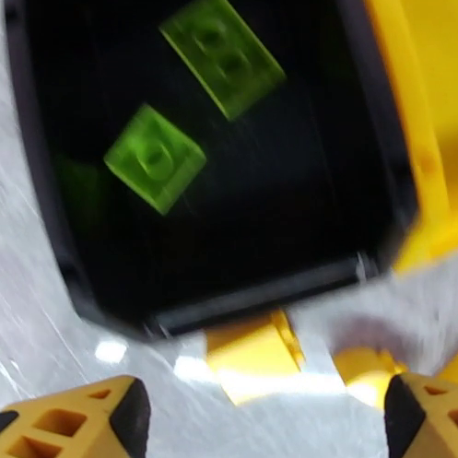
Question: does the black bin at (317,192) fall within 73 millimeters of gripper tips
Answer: No

